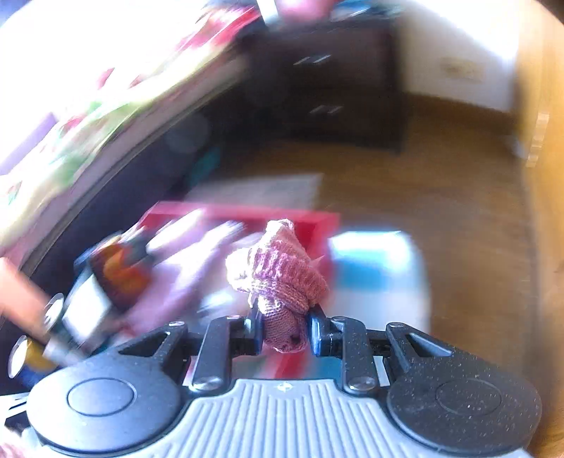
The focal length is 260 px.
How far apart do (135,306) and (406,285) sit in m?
0.28

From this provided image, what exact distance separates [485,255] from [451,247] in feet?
0.33

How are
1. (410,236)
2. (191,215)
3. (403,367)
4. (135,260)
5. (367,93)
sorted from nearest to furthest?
1. (403,367)
2. (135,260)
3. (191,215)
4. (410,236)
5. (367,93)

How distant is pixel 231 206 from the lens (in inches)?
17.97

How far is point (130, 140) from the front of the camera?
56.8cm

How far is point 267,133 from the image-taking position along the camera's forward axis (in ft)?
3.39

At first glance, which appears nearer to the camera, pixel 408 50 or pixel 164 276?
pixel 164 276

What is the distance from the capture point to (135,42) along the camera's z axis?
3.201 ft

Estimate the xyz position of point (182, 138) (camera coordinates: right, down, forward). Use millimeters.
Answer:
(-310, -323, 713)

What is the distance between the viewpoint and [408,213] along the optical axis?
0.66 m

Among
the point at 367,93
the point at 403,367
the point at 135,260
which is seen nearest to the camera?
the point at 403,367

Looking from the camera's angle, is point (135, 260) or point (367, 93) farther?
point (367, 93)

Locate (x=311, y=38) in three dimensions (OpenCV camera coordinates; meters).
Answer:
(0.084, -0.633, 0.620)

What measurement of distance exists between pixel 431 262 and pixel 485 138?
728mm

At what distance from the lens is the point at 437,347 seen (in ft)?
0.23

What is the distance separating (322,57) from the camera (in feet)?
2.16

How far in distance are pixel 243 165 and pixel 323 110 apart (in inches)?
14.95

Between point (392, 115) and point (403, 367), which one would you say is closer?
point (403, 367)

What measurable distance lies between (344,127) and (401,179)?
280 mm

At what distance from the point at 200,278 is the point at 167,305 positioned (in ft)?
0.12

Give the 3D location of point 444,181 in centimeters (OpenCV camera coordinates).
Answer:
(50.6, -19.7, 69.8)

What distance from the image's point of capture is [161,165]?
68.5 centimetres

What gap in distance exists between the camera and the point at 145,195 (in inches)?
26.27
